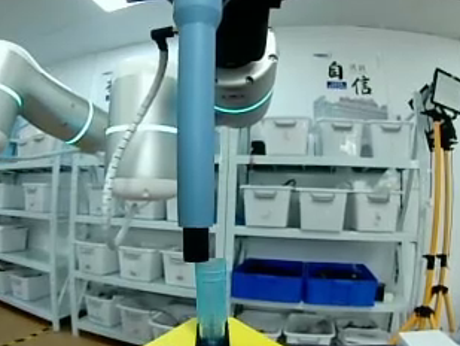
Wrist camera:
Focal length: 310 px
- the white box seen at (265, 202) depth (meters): 1.75
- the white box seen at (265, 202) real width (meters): 0.24
